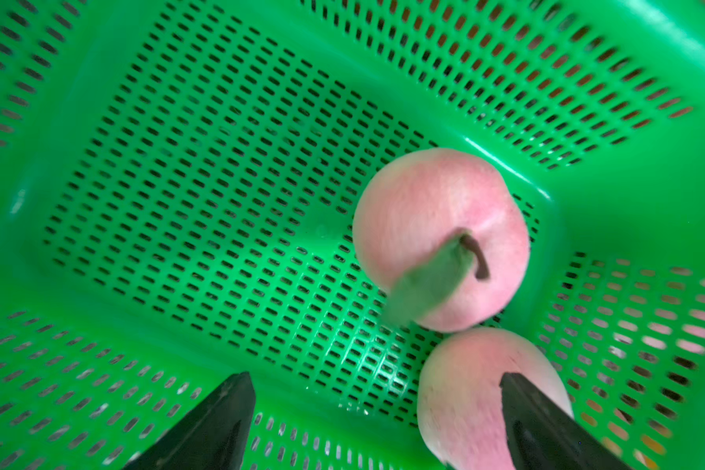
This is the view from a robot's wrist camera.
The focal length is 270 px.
A scan reads the image's pixels row by row starting from the top. Which does it reach first, the pink-and-cream peach at <462, 409> or the leafed pink peach at <439, 237>?
Answer:
the leafed pink peach
Suppose a camera move to centre the bright green perforated plastic basket at <655, 196> is too large. Which side of centre will the bright green perforated plastic basket at <655, 196> end up on, right or left?
Answer:
left
A card covers exactly one half of the image, right or left. Which half must it be if the pink-and-cream peach at <462, 409> is hidden?
Answer:
right
